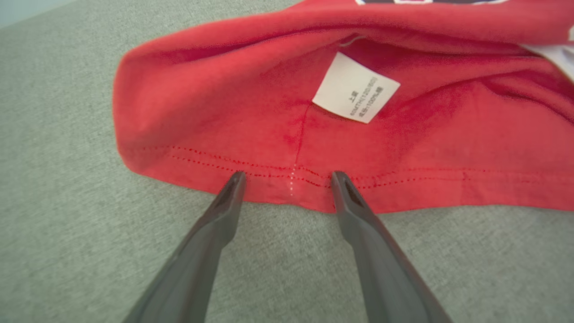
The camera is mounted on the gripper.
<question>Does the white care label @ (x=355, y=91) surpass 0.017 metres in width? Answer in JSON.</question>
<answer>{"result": true}</answer>
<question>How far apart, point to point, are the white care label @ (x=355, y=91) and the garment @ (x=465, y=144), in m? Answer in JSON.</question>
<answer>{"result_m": 0.054}</answer>
